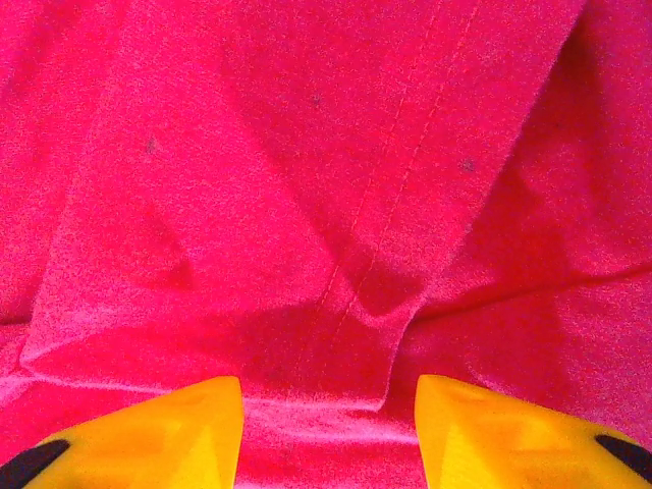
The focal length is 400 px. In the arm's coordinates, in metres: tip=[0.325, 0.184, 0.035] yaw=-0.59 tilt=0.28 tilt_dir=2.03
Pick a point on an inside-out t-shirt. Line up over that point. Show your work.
Inside-out t-shirt: at (205, 153)
Where the gripper would land: (332, 382)
Gap right in the picture ≈ -0.028 m
Gap up in the picture ≈ 0.055 m
Picture right, in the arm's axes = (cos(yaw), sin(yaw)) = (cos(-0.59), sin(-0.59)) = (0.831, -0.556)
Picture up, in the arm's axes = (-sin(yaw), cos(yaw)) = (0.556, 0.831)
Move = gap right × picture right + gap up × picture up = -0.028 × (0.831, -0.556) + 0.055 × (0.556, 0.831) = (0.007, 0.061) m
New position = tip + move = (0.325, 0.184) + (0.007, 0.061) = (0.332, 0.245) m
Distance to move = √(0.007² + 0.061²) = 0.061 m
Lined up before moving (within 0.02 m)? 0.061 ≥ 0.02, so no
